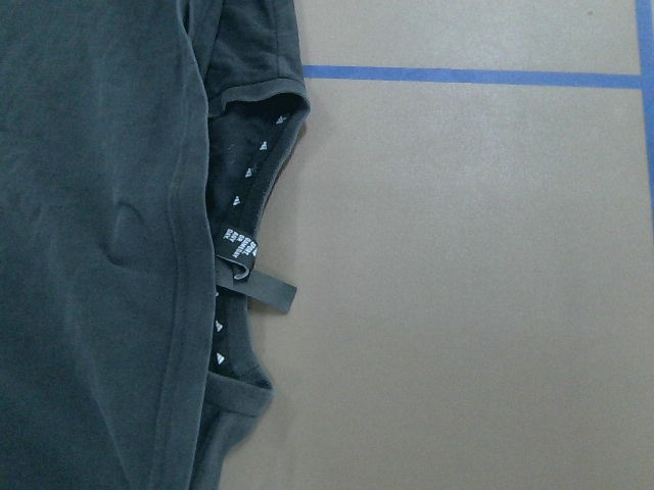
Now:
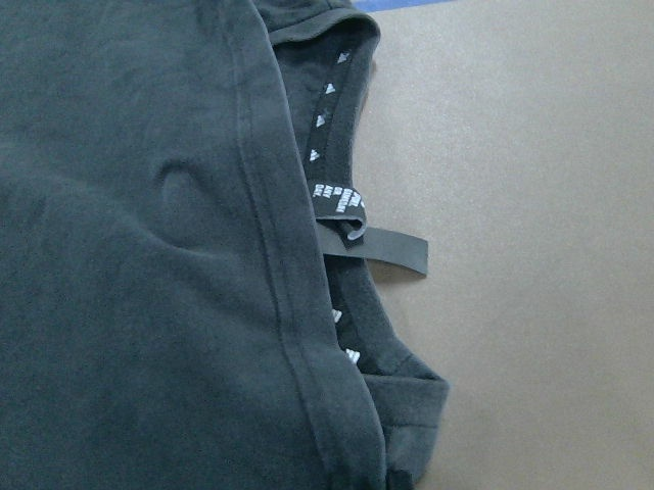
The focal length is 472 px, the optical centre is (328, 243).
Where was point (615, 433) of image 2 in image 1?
[374, 448]
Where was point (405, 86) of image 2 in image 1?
[322, 154]
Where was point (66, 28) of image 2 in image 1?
[80, 53]
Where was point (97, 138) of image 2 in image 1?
[84, 160]
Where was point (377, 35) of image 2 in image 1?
[307, 109]
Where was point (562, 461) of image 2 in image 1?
[333, 457]
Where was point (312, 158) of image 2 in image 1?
[234, 203]
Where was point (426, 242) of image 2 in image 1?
[296, 288]
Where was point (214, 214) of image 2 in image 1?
[144, 246]
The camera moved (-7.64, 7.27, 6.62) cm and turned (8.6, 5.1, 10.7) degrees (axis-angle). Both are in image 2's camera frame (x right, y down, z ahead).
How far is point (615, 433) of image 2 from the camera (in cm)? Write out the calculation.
In image 1: (374, 448)
Lens distortion: small
Corrected for the turn = (374, 448) rotated by (-8.6, -5.1, -10.7) degrees = (381, 527)
Parallax in x = 381 - 615 = -234 px
Pixels from centre = 381 - 328 = 53 px
Depth = (focal length * move right - pixels from centre * move ahead) / parallax = (472 * (-7.64) - 53 * 6.62) / (-234) = (-3606.08 - 350.86) / (-234) = -3956.94 / (-234) = 16.9 cm
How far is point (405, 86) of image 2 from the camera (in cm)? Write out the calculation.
In image 1: (322, 154)
Lens distortion: small
Corrected for the turn = (322, 154) rotated by (-8.6, -5.1, -10.7) degrees = (271, 232)
Parallax in y = 232 - 86 = 146 px
Pixels from centre = 232 - 243 = -11 px
Depth = (focal length * move down - pixels from centre * move ahead) / parallax = (472 * 7.27 - (-11) * 6.62) / 146 = (3431.44 - (-72.82)) / 146 = 3504.26 / 146 = 24.0 cm
